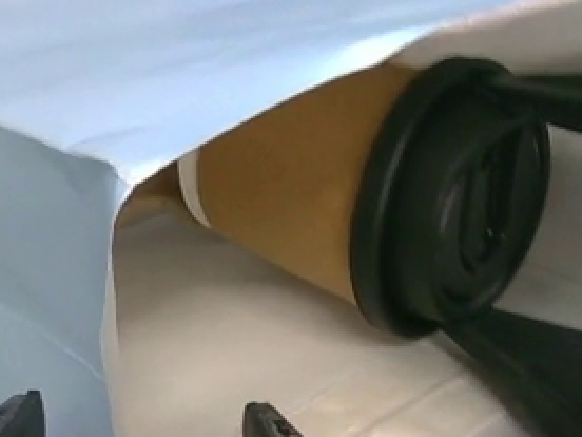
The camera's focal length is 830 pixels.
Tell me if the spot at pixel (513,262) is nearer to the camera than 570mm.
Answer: Yes.
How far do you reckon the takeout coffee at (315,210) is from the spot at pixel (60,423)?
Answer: 108mm.
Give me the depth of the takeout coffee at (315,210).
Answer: 249mm.
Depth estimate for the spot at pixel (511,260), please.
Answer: 279mm.
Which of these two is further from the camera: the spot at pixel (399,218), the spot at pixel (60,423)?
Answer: The spot at pixel (399,218).
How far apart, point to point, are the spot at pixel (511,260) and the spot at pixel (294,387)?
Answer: 81mm.
